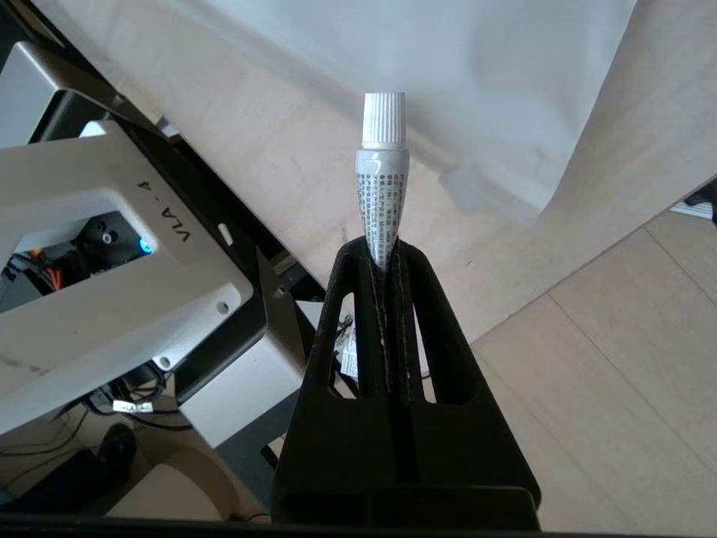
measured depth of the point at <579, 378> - 39.8 inches
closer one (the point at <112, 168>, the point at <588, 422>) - The point at <112, 168>
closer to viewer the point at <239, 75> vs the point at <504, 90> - The point at <504, 90>
